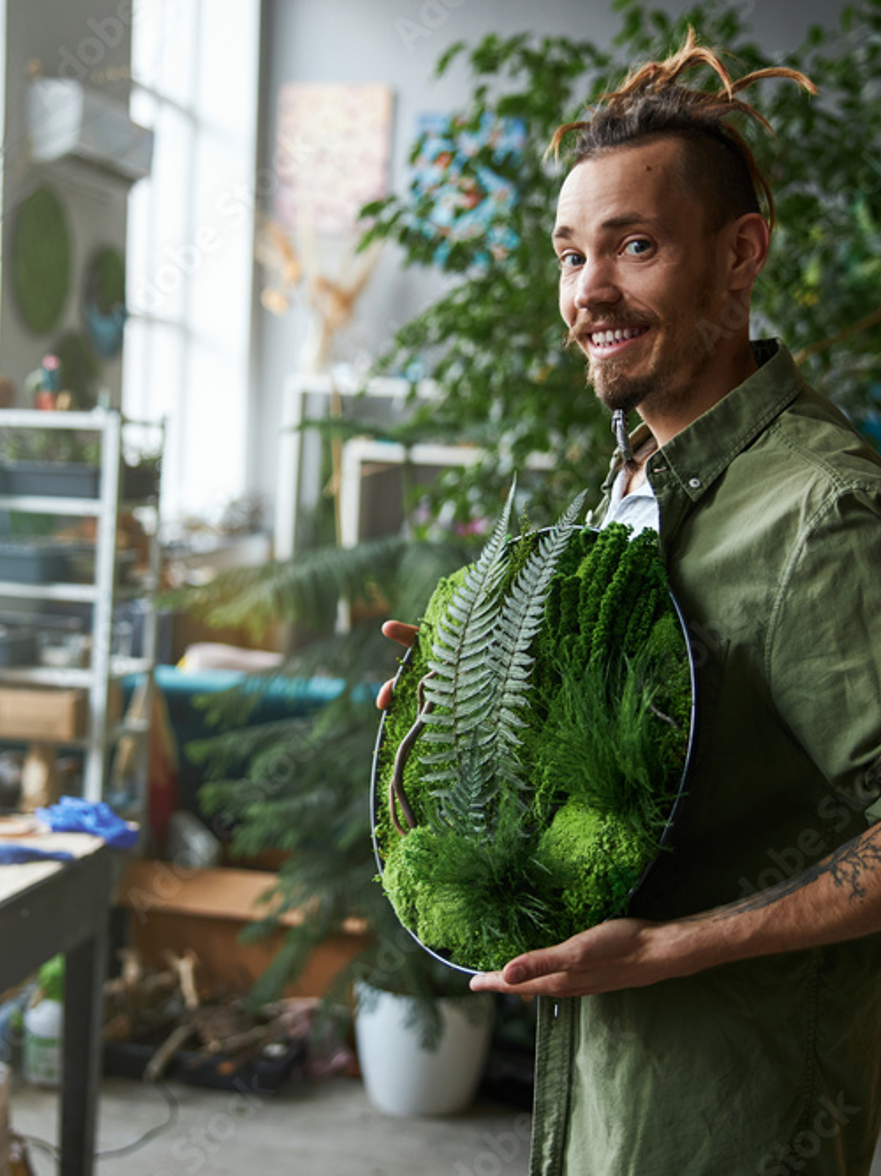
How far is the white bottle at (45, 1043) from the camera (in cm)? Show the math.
Endpoints: (43, 997), (41, 1087)
Real size ≈ 20.7 cm
Size in pixels = √((43 - 41)² + (1087 - 997)²) = 90 px
Focal length ≈ 1420 px
Distance = focal length · real size / size in pixels = 1420 · 20.7 / 90 = 326.6 cm
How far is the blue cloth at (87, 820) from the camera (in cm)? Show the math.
Endpoints: (35, 811), (138, 837)
Real size ≈ 16.5 cm
Size in pixels = √((138 - 35)² + (837 - 811)²) = 106 px
Distance = focal length · real size / size in pixels = 1420 · 16.5 / 106 = 221.0 cm
